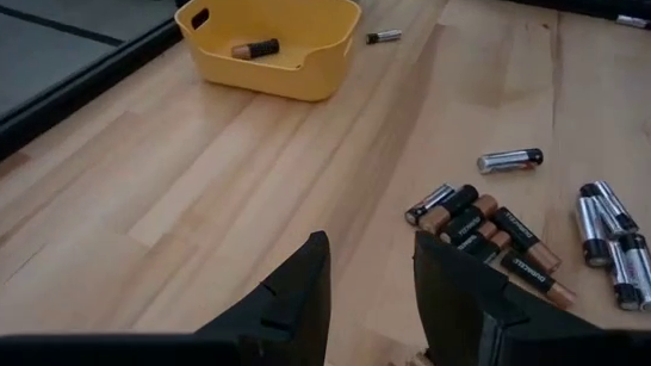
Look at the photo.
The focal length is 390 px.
The spot at (111, 196) and the spot at (568, 93) differ in depth, and the closer of them is the spot at (111, 196).
The actual distance between the spot at (146, 197) and the spot at (568, 93) is close to 0.391 m.
From where the picture was taken, the spot at (222, 25) is about 0.396 m away.
Comparing the spot at (624, 293) with the spot at (146, 197), the nearer to the camera is the spot at (624, 293).
The scene depth at the spot at (407, 261) is 0.241 m.
The distance between the camera and the spot at (132, 241) comes out to 0.247 m.
